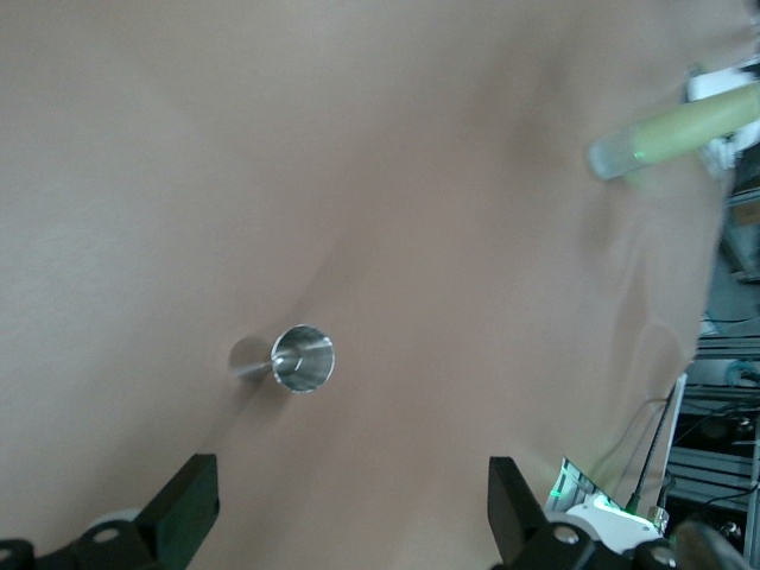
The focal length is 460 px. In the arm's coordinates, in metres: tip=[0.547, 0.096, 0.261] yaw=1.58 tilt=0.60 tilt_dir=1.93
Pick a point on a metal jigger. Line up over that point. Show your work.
Metal jigger: pixel (299, 361)
Where the gripper would land: (203, 394)
Error right in the picture: about 0.048 m
Error up in the picture: about 0.029 m
Picture right, in the arm's axes = (cos(yaw), sin(yaw)) = (cos(1.58), sin(1.58)) = (-0.009, 1.000)
Picture up, in the arm's axes = (-sin(yaw), cos(yaw)) = (-1.000, -0.009)
Move = error right * picture right + error up * picture up = 0.048 * (-0.009, 1.000) + 0.029 * (-1.000, -0.009) = (-0.029, 0.048) m
Goal = tip + move = (0.547, 0.096) + (-0.029, 0.048) = (0.518, 0.144) m
Distance to move = sqrt((-0.029)^2 + 0.048^2) = 0.056 m
Lined up before moving (within 0.02 m)? 0.056 >= 0.02, so no
